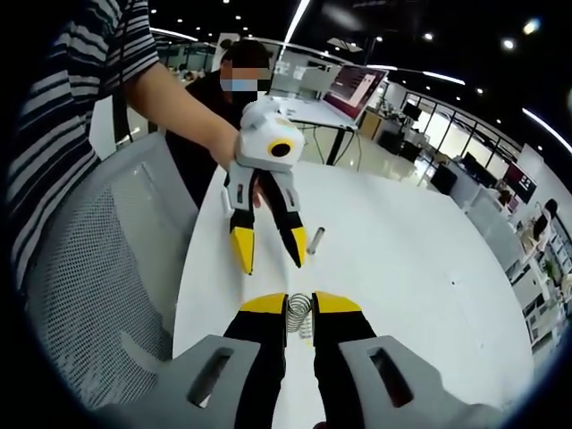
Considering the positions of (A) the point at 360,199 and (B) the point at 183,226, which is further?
(A) the point at 360,199

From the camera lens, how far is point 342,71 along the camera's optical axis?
67.9 cm

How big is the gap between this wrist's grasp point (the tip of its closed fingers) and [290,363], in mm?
135

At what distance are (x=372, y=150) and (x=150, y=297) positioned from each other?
4.481 meters

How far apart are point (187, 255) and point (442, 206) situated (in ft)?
3.279

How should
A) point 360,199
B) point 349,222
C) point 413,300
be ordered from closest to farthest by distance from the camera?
point 413,300 → point 349,222 → point 360,199

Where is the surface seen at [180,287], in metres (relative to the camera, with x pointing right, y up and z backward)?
(-0.160, -0.107, -0.218)

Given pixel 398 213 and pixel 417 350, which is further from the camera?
pixel 398 213

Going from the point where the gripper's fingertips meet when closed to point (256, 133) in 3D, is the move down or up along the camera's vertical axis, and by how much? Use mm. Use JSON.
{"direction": "up", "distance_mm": 148}

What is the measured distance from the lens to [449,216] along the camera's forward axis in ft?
2.083

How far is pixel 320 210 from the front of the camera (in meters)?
0.432

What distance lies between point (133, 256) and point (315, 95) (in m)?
5.489

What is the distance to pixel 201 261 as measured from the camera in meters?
0.261

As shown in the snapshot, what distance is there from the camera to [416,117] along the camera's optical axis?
3514mm

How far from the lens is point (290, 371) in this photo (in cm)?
16.9

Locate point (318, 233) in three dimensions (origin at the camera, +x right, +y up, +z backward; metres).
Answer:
(0.040, -0.034, -0.297)

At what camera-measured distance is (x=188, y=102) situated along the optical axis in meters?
0.213

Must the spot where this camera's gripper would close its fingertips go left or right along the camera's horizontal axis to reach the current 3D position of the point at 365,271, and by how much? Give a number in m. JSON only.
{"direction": "right", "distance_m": 0.129}

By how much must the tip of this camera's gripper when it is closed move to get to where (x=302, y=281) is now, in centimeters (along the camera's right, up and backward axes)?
(1.0, -4.6, -15.5)

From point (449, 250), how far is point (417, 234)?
149mm

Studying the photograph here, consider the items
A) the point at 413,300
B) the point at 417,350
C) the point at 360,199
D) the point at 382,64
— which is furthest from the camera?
the point at 382,64

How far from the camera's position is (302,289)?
270 millimetres

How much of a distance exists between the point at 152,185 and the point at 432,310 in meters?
0.550

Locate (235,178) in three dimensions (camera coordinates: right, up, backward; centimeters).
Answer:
(-6.7, 3.9, -20.9)

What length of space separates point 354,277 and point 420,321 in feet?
0.547

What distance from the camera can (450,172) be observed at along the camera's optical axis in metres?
3.168

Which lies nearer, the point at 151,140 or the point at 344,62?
the point at 151,140
